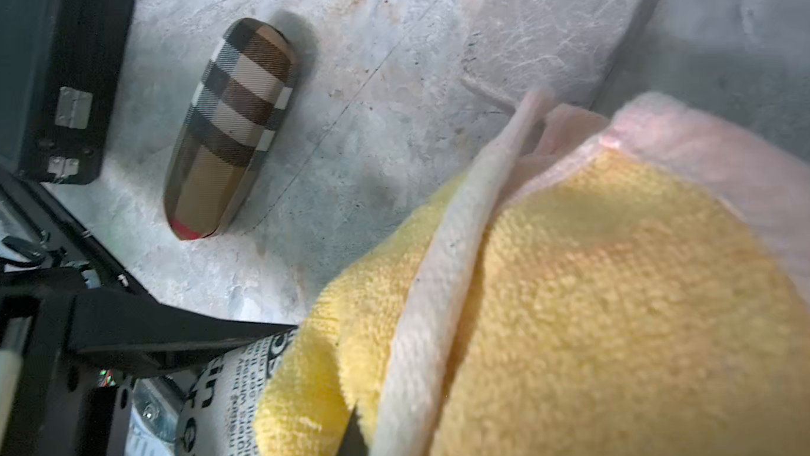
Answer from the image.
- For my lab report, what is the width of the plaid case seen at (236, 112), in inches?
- around 2.4 inches
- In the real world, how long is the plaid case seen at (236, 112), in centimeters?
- around 15.8 centimeters
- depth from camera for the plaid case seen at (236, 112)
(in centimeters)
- around 27.2 centimeters
